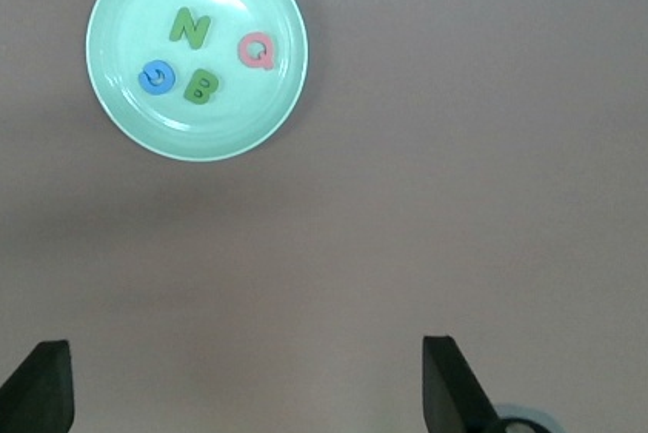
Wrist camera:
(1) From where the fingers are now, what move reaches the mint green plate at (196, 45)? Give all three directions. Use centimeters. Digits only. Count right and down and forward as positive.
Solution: -6.9, -9.4, +40.2
